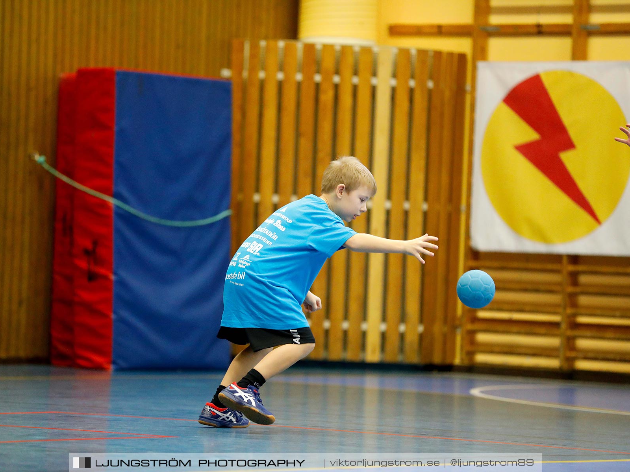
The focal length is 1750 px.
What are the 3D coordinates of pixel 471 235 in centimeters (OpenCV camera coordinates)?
(162, -1, 1813)

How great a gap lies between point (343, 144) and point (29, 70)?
325 cm

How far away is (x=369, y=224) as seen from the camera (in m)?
17.6

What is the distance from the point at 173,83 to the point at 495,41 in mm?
4301

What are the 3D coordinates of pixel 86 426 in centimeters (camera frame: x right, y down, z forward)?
(-111, 93, 849)

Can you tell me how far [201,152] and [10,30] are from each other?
2102 mm

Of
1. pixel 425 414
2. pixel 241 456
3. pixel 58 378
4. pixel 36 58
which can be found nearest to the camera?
pixel 241 456

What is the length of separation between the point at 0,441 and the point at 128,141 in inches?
325

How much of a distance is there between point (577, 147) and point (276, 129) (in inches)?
118

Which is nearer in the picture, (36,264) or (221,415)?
(221,415)

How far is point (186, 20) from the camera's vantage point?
17665 mm

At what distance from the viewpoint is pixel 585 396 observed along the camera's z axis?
1433cm

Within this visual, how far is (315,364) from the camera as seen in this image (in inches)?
703

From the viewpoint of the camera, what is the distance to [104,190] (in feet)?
50.6

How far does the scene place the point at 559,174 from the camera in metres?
17.5

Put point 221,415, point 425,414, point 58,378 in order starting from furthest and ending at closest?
point 58,378 → point 425,414 → point 221,415

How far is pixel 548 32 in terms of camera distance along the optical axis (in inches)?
719

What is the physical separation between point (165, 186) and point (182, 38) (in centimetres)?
235

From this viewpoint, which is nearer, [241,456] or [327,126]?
[241,456]

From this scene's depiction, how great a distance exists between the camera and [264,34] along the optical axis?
726 inches

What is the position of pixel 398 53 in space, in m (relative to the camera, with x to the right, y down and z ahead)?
(0.84, -1.84, 17.66)

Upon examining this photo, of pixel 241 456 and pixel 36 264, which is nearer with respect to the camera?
pixel 241 456

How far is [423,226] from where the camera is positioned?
18.0m
